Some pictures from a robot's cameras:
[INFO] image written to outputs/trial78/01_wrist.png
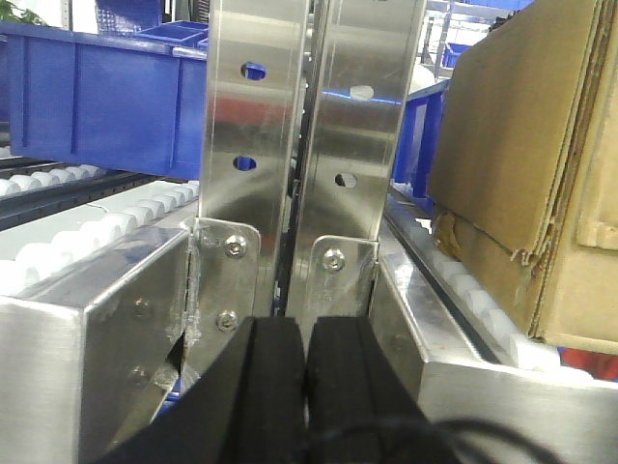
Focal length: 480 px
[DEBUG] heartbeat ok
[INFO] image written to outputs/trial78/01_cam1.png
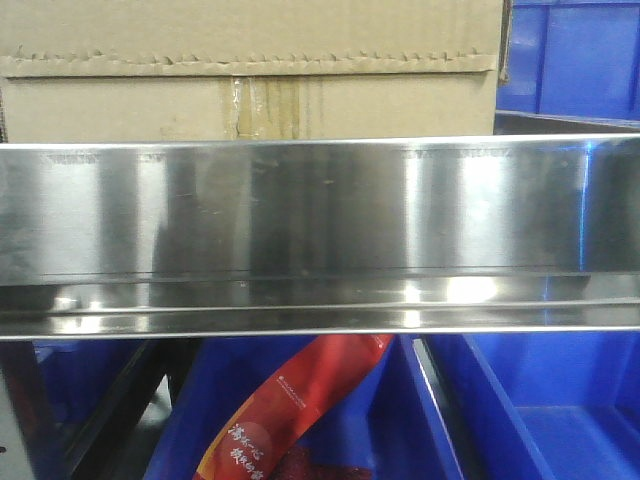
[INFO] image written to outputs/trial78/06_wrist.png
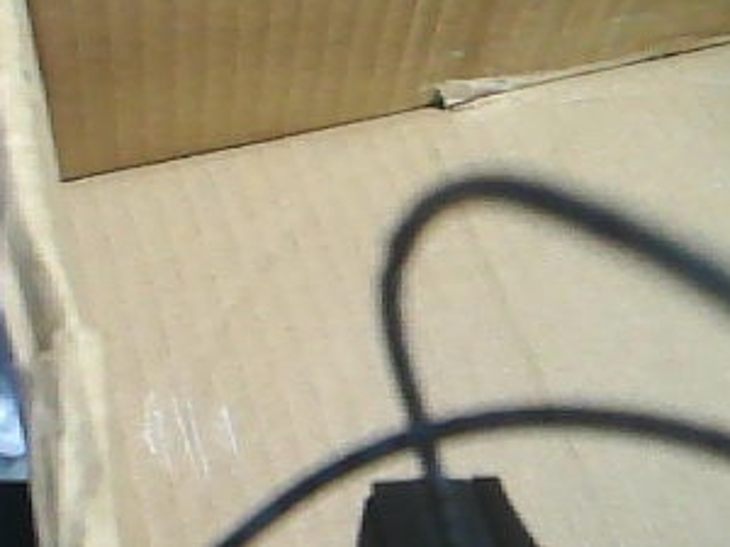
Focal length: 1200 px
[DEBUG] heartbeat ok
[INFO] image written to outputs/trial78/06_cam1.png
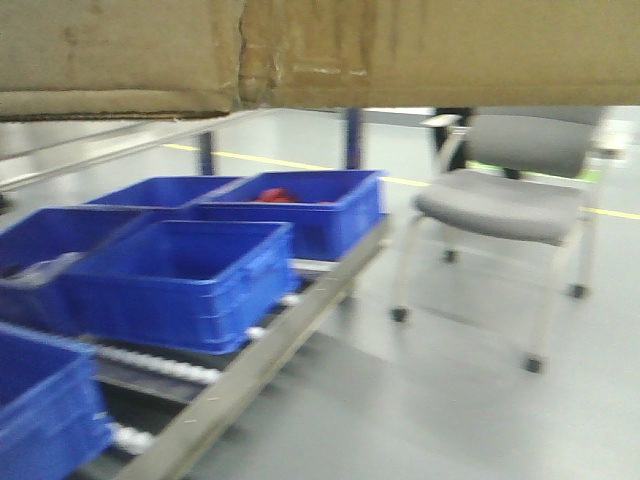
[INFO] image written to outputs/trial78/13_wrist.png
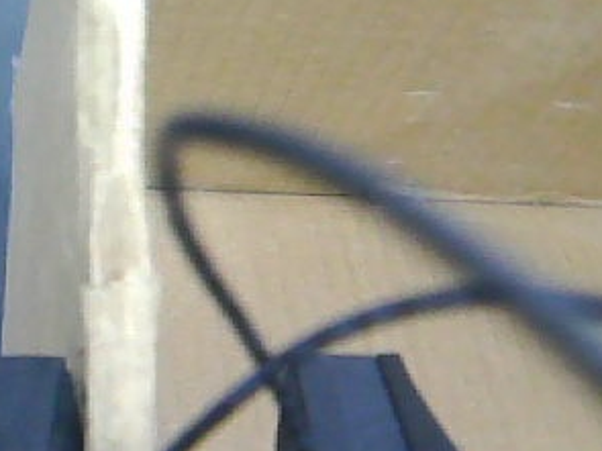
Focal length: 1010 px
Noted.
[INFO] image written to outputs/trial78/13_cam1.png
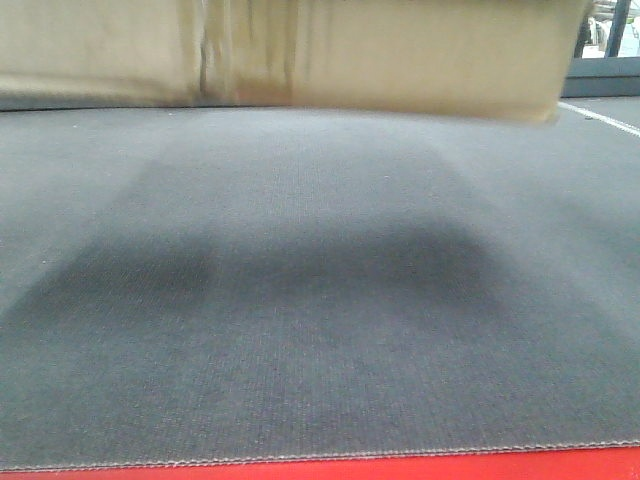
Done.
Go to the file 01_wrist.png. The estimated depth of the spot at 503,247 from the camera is 32.7 centimetres.
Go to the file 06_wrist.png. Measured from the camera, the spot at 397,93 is 35.1 centimetres away.
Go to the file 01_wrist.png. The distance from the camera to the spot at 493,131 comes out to 38.0 centimetres.
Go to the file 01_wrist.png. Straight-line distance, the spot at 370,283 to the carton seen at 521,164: 12.4 centimetres.
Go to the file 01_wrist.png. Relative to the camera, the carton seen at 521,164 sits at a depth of 30.8 centimetres.
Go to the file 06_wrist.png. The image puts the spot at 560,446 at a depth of 30.7 centimetres.
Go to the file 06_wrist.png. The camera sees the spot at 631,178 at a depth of 35.7 centimetres.
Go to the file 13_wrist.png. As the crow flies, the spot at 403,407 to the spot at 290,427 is 1.1 centimetres.
